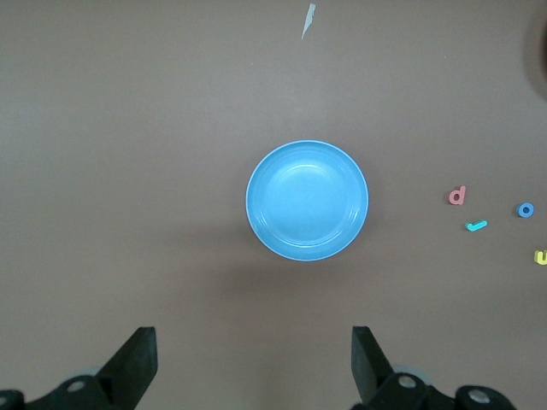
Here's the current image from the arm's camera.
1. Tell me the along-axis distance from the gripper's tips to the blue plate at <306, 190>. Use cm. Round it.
39 centimetres
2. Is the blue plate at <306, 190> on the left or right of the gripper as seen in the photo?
right
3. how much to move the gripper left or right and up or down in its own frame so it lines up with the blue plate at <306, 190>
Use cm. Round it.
right by 6 centimetres / up by 6 centimetres
